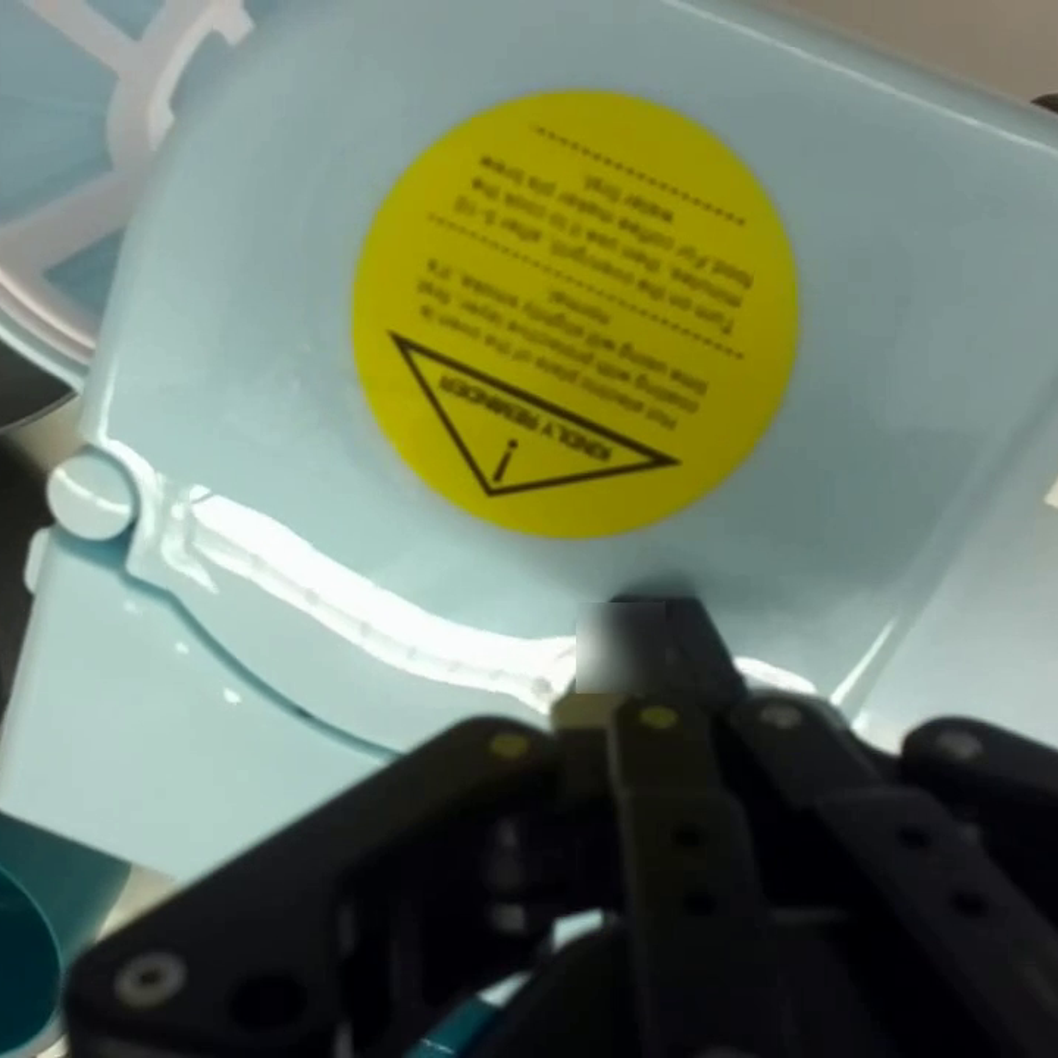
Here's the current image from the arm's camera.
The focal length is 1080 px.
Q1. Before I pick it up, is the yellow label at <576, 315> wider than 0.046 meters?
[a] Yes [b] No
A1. [a] Yes

